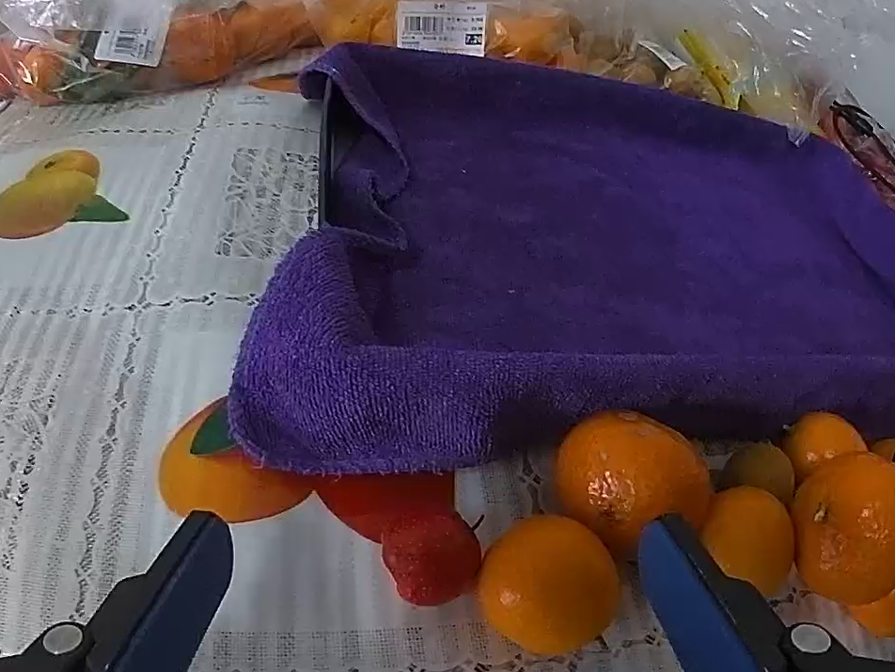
Can I get the width of the red strawberry near <432, 556>?
Answer:
0.021 m
Which is nearer to us in this shot, the purple towel near <541, 250> or the large orange near <625, 472>?
Answer:
The large orange
Estimate the distance from the camera to the small orange near <547, 582>.
Answer:
0.118 m
Estimate the distance from the camera to the red strawberry near <432, 556>.
Answer:
0.123 m
